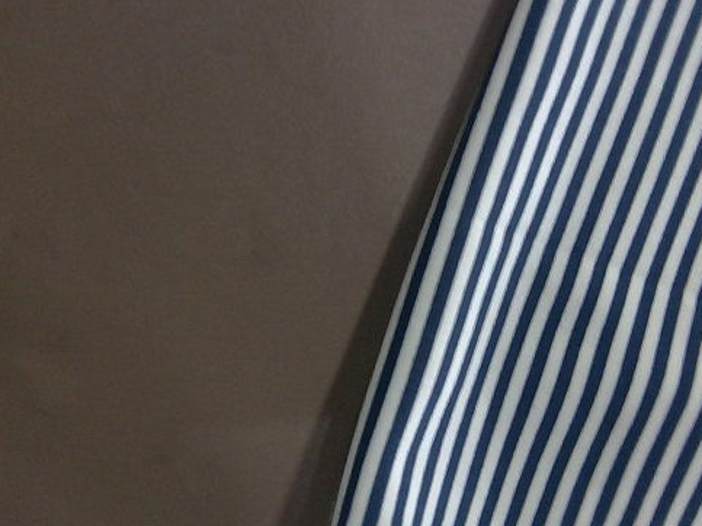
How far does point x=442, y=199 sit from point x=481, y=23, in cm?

4.0 cm.

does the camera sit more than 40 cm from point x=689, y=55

No.

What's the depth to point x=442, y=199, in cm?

15.3 cm.

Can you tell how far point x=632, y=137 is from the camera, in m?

0.155 m.

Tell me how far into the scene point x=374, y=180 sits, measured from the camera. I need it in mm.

150 mm.

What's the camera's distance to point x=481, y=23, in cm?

14.8 cm.

